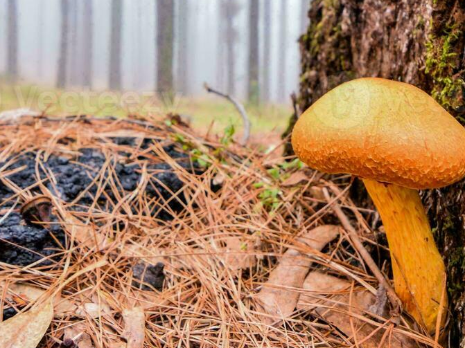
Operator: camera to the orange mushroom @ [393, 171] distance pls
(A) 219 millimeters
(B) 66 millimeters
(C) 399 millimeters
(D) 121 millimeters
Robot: A
